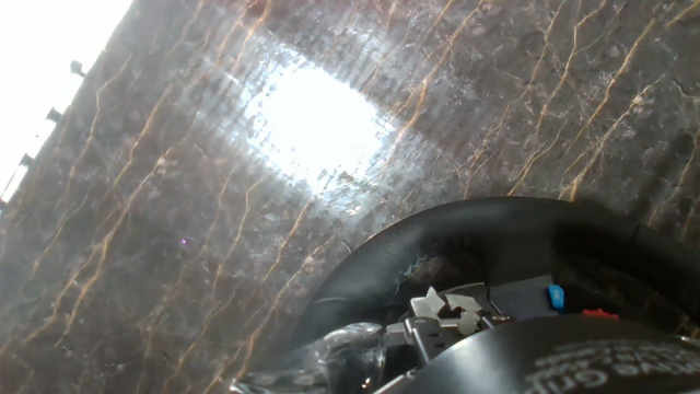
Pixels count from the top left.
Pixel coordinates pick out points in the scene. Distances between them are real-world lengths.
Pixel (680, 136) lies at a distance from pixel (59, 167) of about 51 centimetres.
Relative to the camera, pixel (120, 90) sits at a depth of 41 centimetres.
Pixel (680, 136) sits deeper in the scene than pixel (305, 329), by 12 centimetres.
